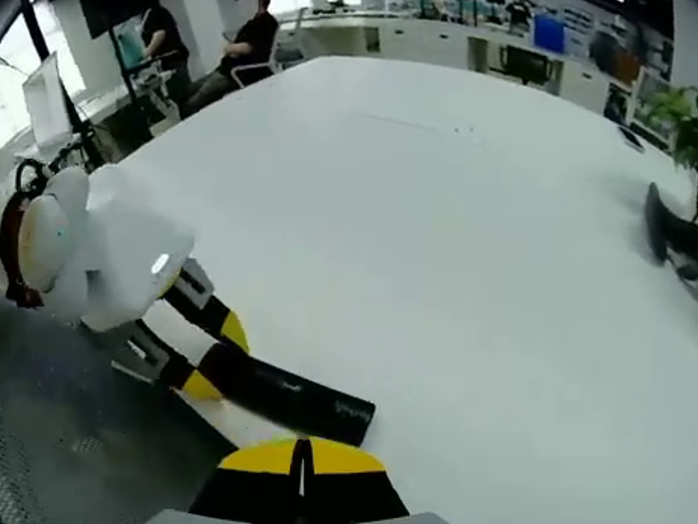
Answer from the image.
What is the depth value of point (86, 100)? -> 212.6 cm
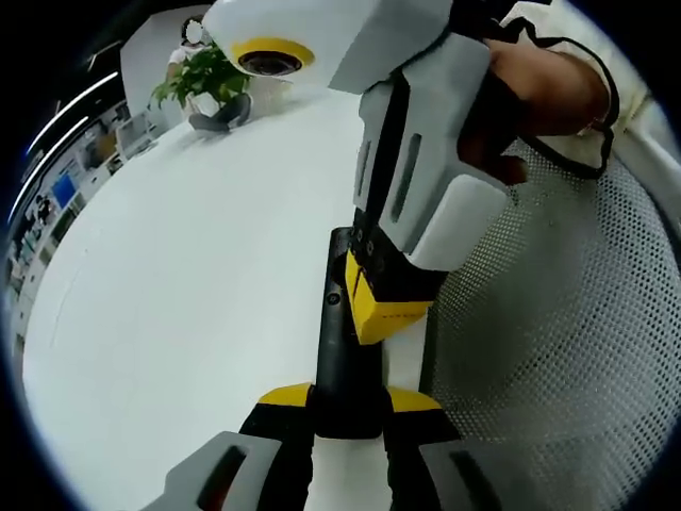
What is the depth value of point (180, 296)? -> 15.9 cm
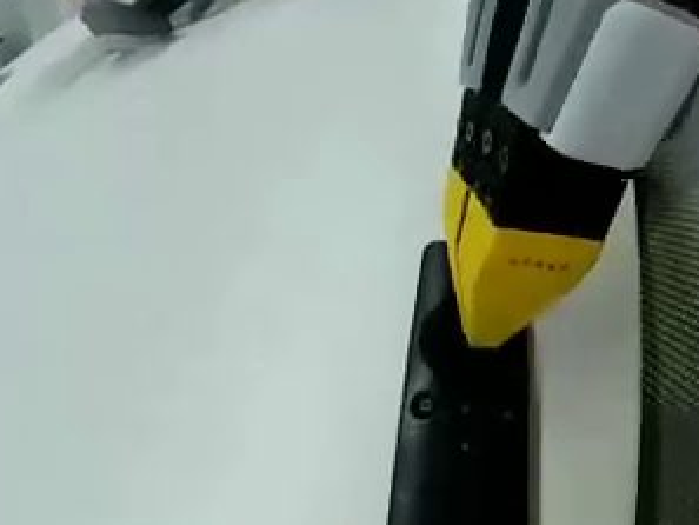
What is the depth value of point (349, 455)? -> 14.6 cm
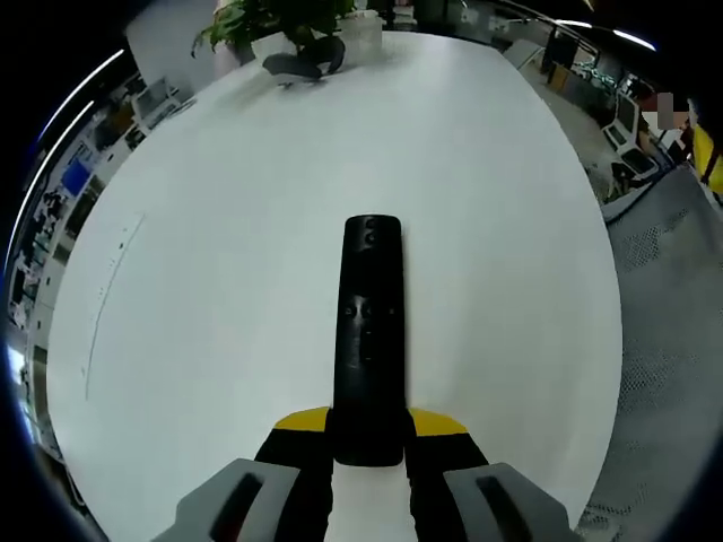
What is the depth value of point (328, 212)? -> 17.8 cm
